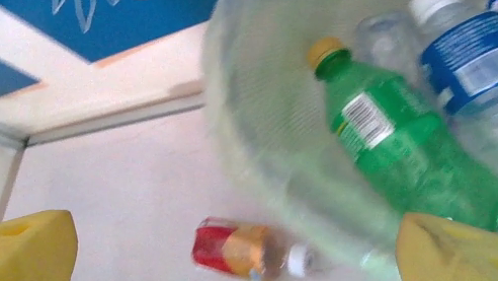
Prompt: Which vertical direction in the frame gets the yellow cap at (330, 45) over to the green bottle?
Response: down

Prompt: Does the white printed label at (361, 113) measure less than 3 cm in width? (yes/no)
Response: Yes.

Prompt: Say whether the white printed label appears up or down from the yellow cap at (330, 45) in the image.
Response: down

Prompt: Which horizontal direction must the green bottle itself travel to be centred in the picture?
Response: left

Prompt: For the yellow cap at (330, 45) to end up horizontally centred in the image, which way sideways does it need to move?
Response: left

